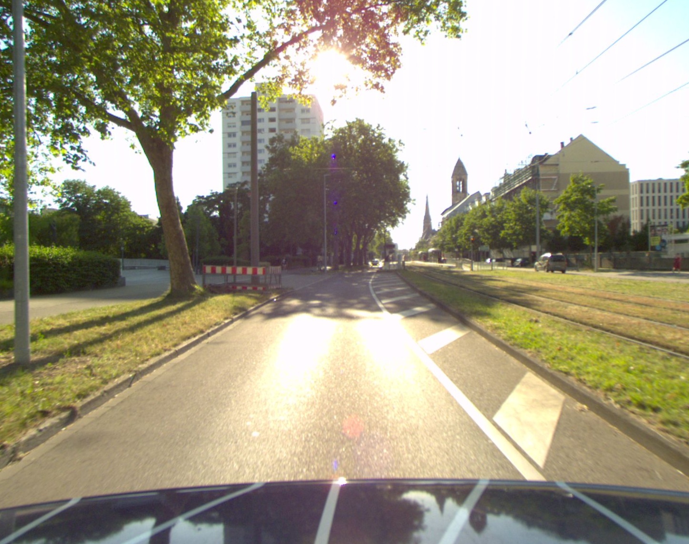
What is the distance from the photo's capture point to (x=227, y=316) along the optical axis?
10934 millimetres

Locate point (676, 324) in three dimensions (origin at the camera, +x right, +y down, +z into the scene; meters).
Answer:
(6.69, 1.05, 8.94)

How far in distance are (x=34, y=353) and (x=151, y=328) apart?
2.75 meters

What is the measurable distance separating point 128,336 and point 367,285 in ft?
50.8

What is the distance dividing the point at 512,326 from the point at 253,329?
562 centimetres

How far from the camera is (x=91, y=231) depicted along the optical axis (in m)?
69.9

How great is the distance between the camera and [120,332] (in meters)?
8.44

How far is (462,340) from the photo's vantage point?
8289 mm

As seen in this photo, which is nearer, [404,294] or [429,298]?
[429,298]

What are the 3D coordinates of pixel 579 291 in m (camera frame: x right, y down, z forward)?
(9.18, 0.73, 17.20)

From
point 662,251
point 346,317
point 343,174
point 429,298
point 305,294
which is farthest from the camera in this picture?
point 662,251

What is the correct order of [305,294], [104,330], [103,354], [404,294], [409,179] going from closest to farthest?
[103,354] < [104,330] < [404,294] < [305,294] < [409,179]

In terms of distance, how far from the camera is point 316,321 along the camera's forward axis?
1092 cm

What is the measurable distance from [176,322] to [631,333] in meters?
9.12

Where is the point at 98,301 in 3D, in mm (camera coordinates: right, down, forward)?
(-8278, 968, 14399)

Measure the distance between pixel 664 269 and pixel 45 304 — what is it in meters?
47.4

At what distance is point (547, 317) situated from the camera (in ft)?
33.1

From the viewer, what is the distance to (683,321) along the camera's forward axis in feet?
30.2

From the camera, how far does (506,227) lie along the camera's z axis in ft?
255

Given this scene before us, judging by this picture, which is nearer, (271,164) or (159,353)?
(159,353)

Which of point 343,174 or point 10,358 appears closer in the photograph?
point 10,358

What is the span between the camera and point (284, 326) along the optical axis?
10451 millimetres

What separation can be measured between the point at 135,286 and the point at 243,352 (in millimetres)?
15480
